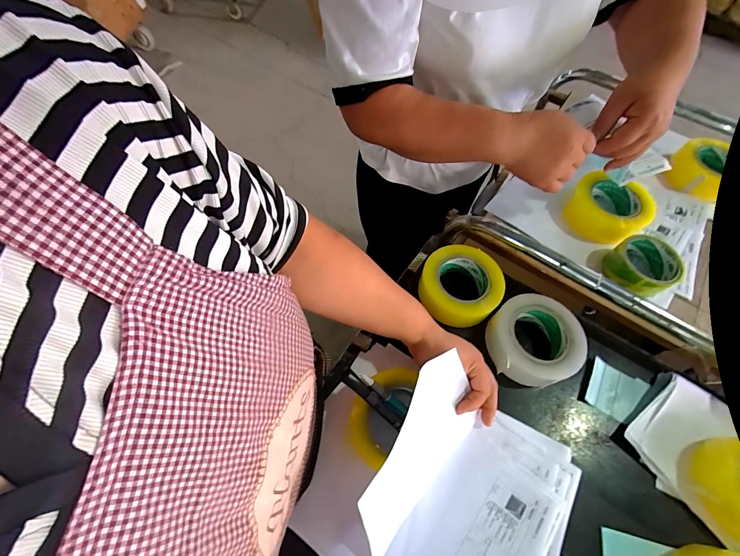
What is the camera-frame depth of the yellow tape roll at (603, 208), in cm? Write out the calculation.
Opposite edges: (569, 196), (651, 223)
Actual span across the view ≈ 14.7 cm
Apparent span = √((651 − 569)² + (223 − 196)²) = 86 px
Focal length ≈ 320 px
Distance from the camera = focal length × actual span / apparent span = 320 × 14.7 / 86 = 54.7 cm
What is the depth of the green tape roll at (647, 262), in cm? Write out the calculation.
Opposite edges: (601, 265), (684, 265)
Actual span across the view ≈ 13.1 cm
Apparent span = 684 − 601 = 83 px
Distance from the camera = focal length × actual span / apparent span = 320 × 13.1 / 83 = 50.5 cm
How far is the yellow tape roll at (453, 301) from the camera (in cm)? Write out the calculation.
Opposite edges: (417, 286), (505, 286)
Actual span across the view ≈ 13.8 cm
Apparent span = 505 − 417 = 88 px
Distance from the camera = focal length × actual span / apparent span = 320 × 13.8 / 88 = 50.2 cm
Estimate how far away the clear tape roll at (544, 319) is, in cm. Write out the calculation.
Opposite edges: (485, 342), (587, 342)
Actual span across the view ≈ 15.0 cm
Apparent span = 587 − 485 = 102 px
Distance from the camera = focal length × actual span / apparent span = 320 × 15.0 / 102 = 47.1 cm
